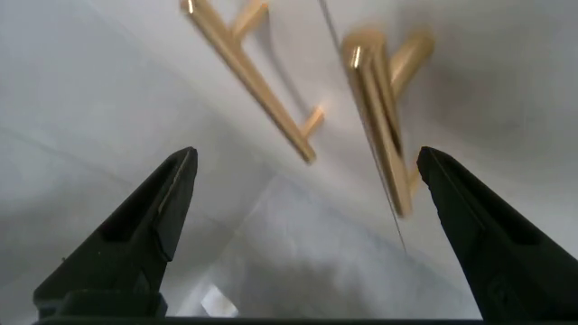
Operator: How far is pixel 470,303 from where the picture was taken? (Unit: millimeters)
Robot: 530
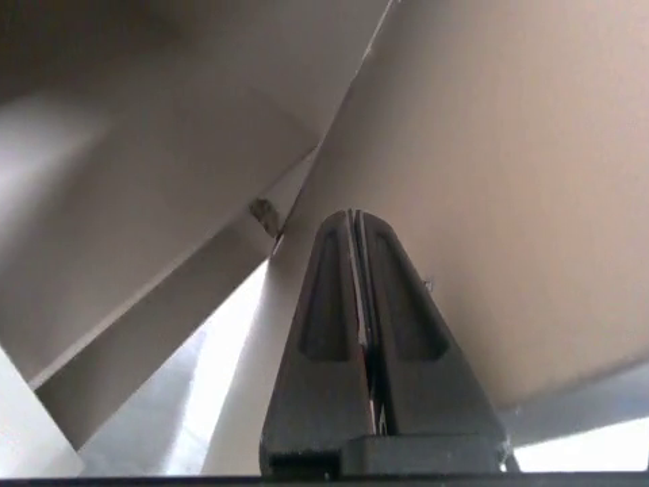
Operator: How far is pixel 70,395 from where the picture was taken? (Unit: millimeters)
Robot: 477
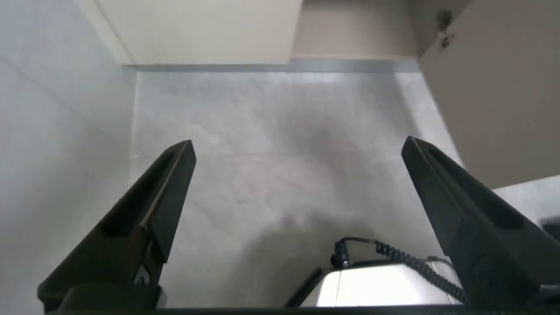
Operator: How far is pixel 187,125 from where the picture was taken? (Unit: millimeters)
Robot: 737
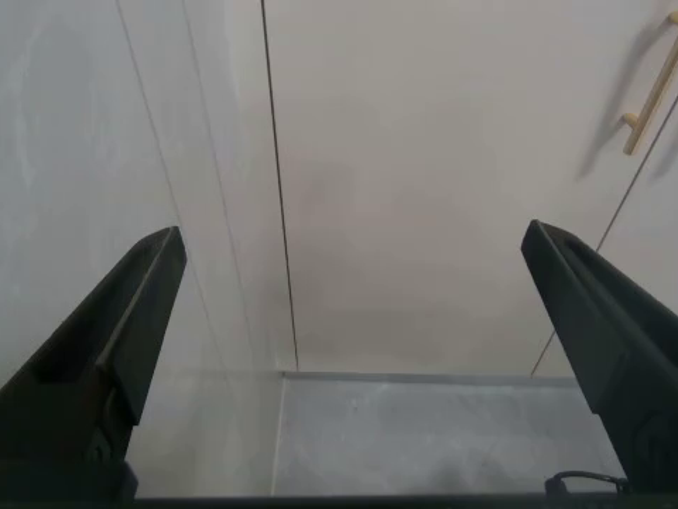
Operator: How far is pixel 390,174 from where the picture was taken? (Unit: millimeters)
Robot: 437
